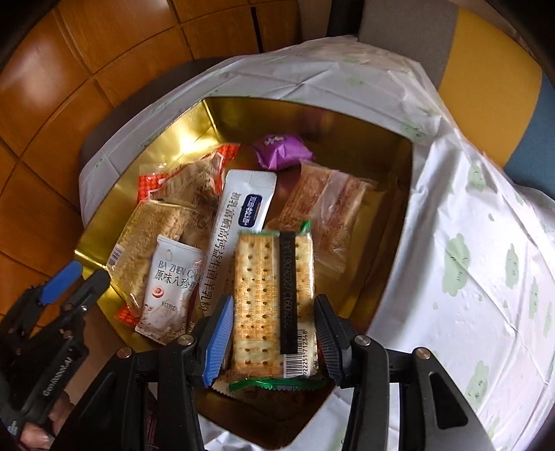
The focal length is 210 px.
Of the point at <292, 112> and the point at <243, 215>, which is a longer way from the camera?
the point at <292, 112>
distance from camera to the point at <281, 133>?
24.4cm
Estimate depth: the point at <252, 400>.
13.2cm
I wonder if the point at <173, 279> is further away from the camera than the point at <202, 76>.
no
